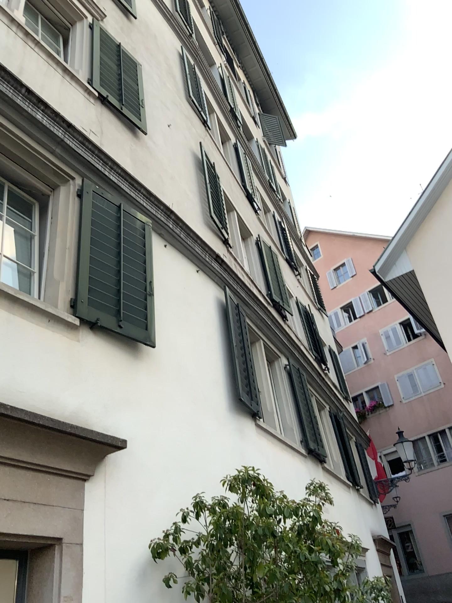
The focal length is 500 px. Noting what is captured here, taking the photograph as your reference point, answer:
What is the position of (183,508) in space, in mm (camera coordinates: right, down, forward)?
(-320, 1541, 3727)

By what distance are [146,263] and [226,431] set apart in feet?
5.90

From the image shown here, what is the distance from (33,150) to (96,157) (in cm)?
61

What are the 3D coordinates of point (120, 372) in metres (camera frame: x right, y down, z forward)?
(-0.79, 0.53, 3.72)

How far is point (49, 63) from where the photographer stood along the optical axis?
179 inches

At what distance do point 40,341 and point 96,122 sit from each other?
2.58m

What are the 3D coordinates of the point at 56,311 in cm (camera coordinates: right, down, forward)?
(-116, 7, 343)

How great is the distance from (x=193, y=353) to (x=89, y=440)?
1833 millimetres

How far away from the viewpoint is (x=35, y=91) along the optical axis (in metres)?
4.14

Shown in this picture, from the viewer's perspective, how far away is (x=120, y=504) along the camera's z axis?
323 centimetres

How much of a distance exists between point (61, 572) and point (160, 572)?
2.52 ft

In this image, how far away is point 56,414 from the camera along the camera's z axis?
304 centimetres

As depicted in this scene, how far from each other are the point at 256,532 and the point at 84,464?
3.66 feet

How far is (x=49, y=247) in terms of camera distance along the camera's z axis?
3816 millimetres

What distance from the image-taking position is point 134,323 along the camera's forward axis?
3947mm

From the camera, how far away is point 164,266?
16.0 feet

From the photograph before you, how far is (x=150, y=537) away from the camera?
3.33 metres

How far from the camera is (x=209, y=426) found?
463 cm
